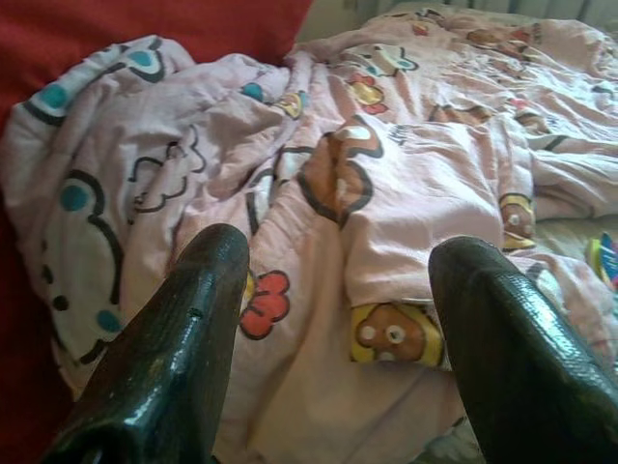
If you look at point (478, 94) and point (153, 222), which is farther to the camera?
point (478, 94)

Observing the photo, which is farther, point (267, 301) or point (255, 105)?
point (255, 105)

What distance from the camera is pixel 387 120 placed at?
0.57 meters

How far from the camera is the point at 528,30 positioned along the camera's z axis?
932 millimetres

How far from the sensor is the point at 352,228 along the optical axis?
313 mm

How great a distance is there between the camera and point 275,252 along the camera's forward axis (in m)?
0.33

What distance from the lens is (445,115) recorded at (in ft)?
1.94

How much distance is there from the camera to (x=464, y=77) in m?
0.71

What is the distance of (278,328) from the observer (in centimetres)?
29.9

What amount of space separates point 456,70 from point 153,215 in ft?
2.15

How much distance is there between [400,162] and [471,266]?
0.33m

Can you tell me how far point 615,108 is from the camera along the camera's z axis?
2.180 feet

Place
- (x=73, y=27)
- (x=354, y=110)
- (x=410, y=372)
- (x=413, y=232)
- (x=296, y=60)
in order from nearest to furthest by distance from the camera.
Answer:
(x=410, y=372)
(x=413, y=232)
(x=73, y=27)
(x=354, y=110)
(x=296, y=60)

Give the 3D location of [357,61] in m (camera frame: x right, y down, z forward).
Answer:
(0.092, -0.323, 0.738)

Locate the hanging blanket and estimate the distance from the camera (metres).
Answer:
(367, 185), 0.343 metres

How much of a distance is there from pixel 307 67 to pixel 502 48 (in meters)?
0.51

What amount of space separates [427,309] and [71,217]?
12.65 inches

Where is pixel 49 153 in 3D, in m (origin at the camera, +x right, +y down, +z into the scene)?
(-0.244, -0.074, 0.365)
